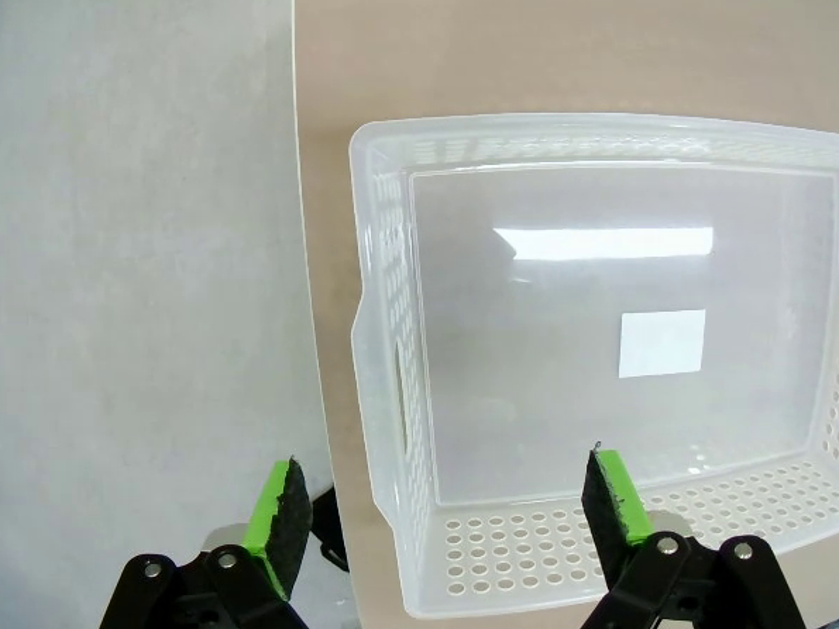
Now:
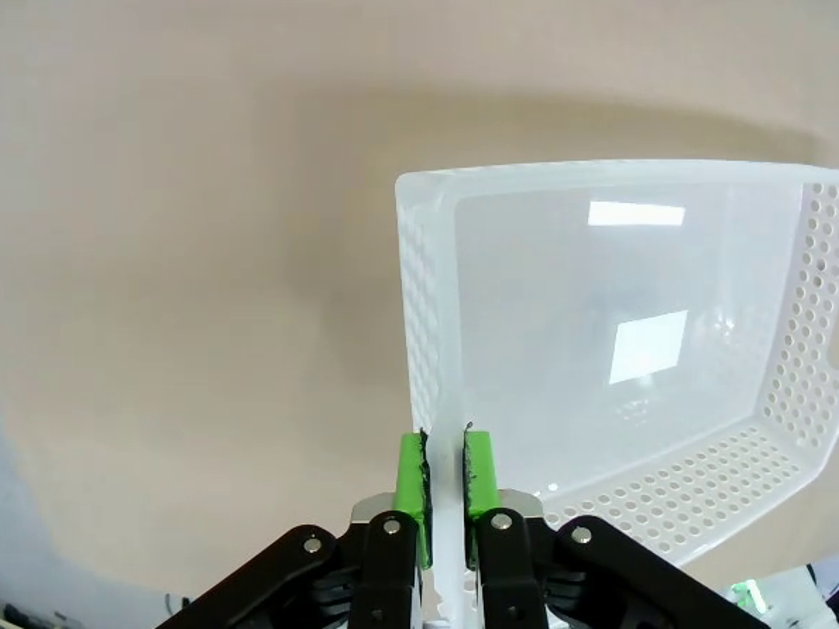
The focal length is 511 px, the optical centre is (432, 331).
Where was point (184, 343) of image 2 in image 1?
[669, 421]
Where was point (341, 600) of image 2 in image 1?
on the gripper
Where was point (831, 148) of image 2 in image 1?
out of view
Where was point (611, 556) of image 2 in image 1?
on the gripper
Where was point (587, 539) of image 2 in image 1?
on the gripper
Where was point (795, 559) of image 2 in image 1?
out of view
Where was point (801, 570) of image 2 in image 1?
out of view
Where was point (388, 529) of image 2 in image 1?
on the gripper
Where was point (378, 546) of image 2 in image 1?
on the gripper
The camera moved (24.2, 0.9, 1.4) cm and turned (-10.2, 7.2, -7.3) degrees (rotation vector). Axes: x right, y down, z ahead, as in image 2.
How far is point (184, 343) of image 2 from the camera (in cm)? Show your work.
Same point in image 1: (669, 421)
Lens distortion: too large to triangulate
Estimated depth: about 27.5 cm
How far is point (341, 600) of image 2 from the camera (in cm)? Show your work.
Same point in image 1: it moves with the camera, so can't triangulate
Estimated depth: about 10.2 cm
